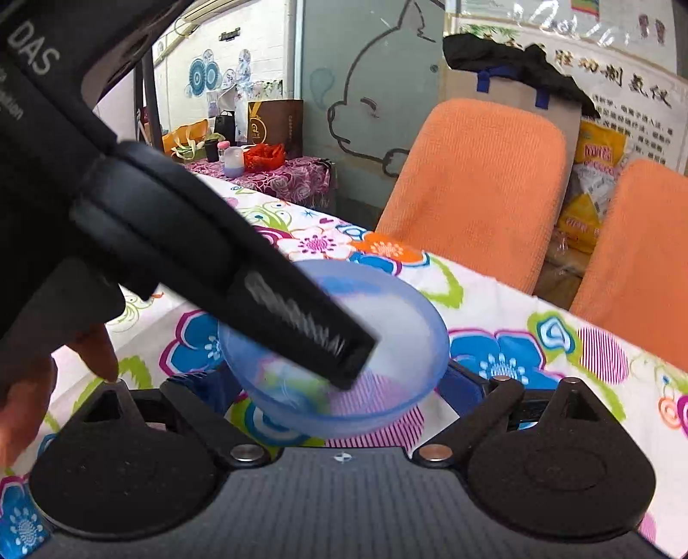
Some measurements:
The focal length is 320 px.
How far is point [496, 189] from where the picture was taken?
(a) 17.2cm
(b) 31.6cm
(c) 9.4cm
(d) 58.0cm
d

As seen in the photo, which lies farther from the camera: point [409, 432] or point [590, 375]?
(a) point [590, 375]
(b) point [409, 432]
a

Next: point [472, 382] or point [265, 52], which is closer to the camera?
(a) point [265, 52]
(b) point [472, 382]
b

depth of point [204, 81]
(a) 278.2cm
(b) 127.3cm
(c) 188.2cm
c

Depth estimate for point [570, 223], please.
(a) 34.2cm
(b) 22.7cm
(c) 77.7cm
(d) 51.5cm
c

